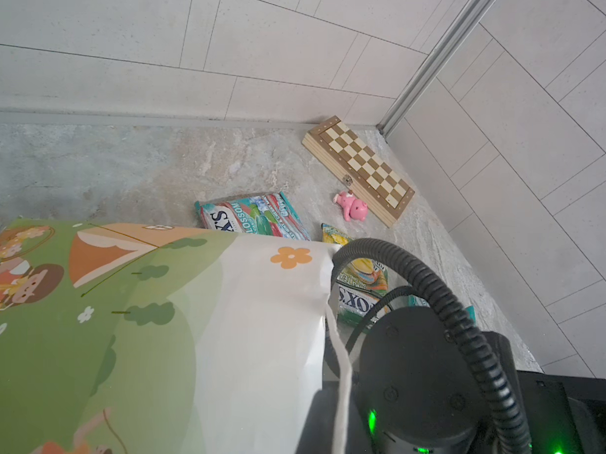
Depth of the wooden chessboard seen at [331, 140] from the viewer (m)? 0.684 m
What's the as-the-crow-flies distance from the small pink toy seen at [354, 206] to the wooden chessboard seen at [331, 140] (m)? 0.150 m
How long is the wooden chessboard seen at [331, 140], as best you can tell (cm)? 24.2 cm
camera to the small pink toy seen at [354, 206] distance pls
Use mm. 620 mm
